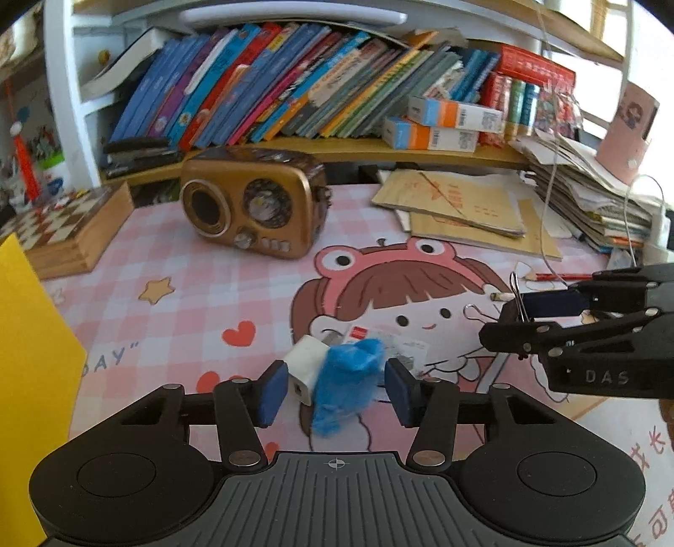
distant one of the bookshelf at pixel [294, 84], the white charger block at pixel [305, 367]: The bookshelf
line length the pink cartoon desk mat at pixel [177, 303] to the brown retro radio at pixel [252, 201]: 11 cm
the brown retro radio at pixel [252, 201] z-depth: 25 cm
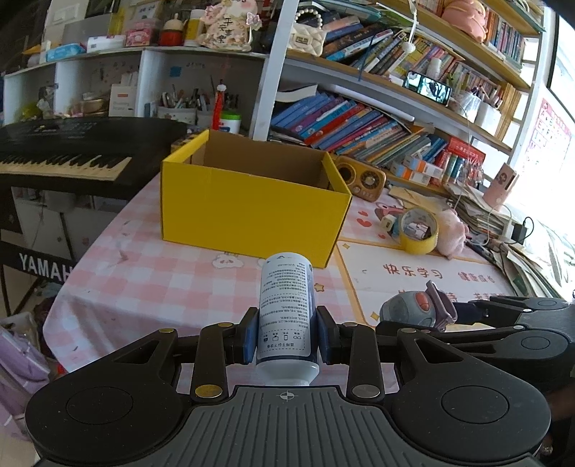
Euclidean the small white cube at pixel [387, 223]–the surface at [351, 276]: 22 cm
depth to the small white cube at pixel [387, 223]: 55 cm
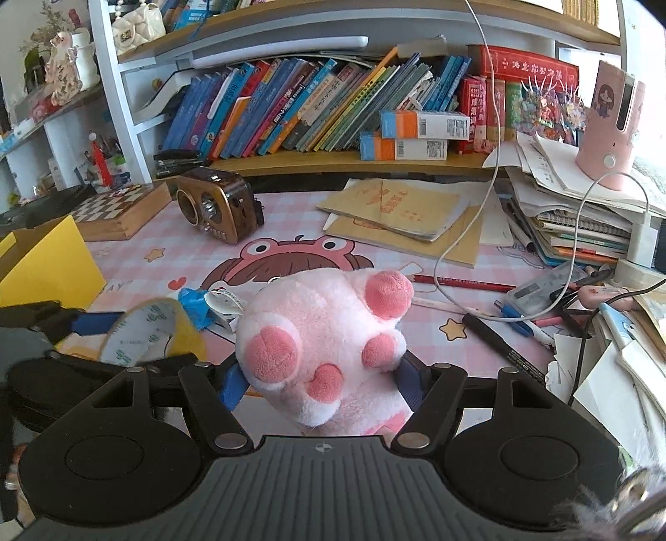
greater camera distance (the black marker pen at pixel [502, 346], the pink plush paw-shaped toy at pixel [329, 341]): The black marker pen
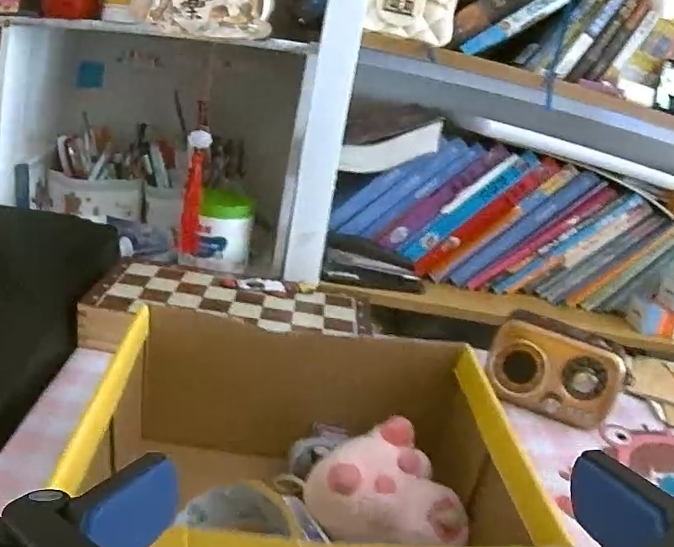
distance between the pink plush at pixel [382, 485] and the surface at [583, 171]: 56 cm
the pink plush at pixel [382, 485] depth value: 37 cm
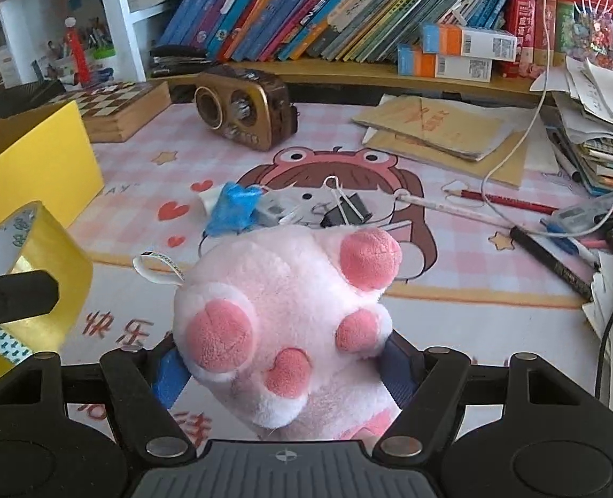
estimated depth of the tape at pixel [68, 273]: 16 cm
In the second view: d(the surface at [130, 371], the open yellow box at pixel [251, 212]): 27 cm
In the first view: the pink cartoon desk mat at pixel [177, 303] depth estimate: 24 cm
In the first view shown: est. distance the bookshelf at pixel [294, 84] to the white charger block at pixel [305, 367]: 40 cm
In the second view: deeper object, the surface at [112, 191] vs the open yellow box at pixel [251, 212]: The surface at [112, 191]
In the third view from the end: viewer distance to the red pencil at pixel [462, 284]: 29 cm
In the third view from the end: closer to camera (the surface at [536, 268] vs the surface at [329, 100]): The surface at [536, 268]
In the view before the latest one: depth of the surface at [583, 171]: 77 cm
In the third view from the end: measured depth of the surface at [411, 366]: 11 cm
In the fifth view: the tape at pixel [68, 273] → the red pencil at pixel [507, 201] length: 38 cm
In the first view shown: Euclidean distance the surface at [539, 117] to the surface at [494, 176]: 16 cm
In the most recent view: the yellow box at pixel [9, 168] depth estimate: 29 cm
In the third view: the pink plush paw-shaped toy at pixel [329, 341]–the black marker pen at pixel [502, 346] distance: 19 cm
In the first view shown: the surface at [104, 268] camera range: 27 cm
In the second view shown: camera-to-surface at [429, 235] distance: 50 cm
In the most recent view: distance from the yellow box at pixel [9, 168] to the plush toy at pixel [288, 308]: 34 cm
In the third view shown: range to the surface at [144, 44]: 38 cm
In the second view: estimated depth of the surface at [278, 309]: 13 cm
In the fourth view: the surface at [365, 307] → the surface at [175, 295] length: 20 cm
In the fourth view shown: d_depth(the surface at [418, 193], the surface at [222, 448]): 31 cm
